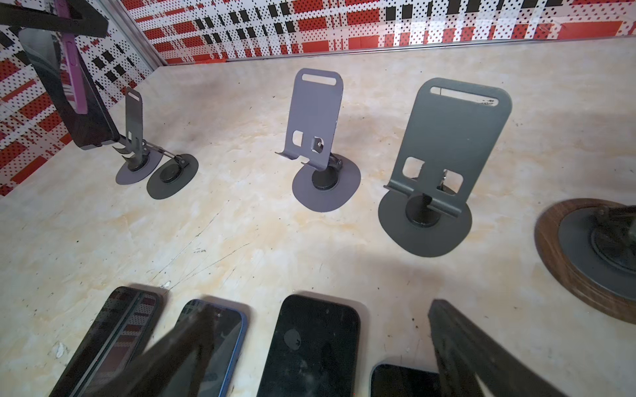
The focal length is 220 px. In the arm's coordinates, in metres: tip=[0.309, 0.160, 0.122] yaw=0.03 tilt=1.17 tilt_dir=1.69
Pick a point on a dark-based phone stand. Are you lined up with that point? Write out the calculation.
Dark-based phone stand: at (173, 176)
Going straight down, the gripper lands at: (348, 351)
Gap right in the picture ~ -0.250 m
Gap up in the picture ~ 0.217 m
Picture right, in the arm's axes = (cos(yaw), sin(yaw)) = (cos(0.03), sin(0.03)) = (1.000, 0.030)
Picture up, in the arm's axes = (-sin(yaw), cos(yaw)) = (-0.030, 1.000)
Move = gap right * picture right + gap up * picture up = -0.250 * (1.000, 0.030) + 0.217 * (-0.030, 1.000) = (-0.257, 0.209) m
Goal = tip + move = (0.309, 0.160) + (-0.257, 0.209) = (0.052, 0.369) m
Distance to move = sqrt((-0.257)**2 + 0.209**2) = 0.331 m
Lined up (within 0.02 m)? 0.331 >= 0.02, so no
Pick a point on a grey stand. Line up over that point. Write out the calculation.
Grey stand: at (133, 113)
Going straight down, the gripper lands at: (348, 351)
Gap right in the picture ~ -0.246 m
Gap up in the picture ~ 0.237 m
Picture right, in the arm's axes = (cos(yaw), sin(yaw)) = (cos(0.03), sin(0.03)) = (1.000, 0.030)
Picture up, in the arm's axes = (-sin(yaw), cos(yaw)) = (-0.030, 1.000)
Move = gap right * picture right + gap up * picture up = -0.246 * (1.000, 0.030) + 0.237 * (-0.030, 1.000) = (-0.253, 0.230) m
Goal = tip + move = (0.309, 0.160) + (-0.253, 0.230) = (0.056, 0.390) m
Distance to move = sqrt((-0.253)**2 + 0.230**2) = 0.342 m
Lined up before moving (within 0.02 m)? 0.342 >= 0.02, so no
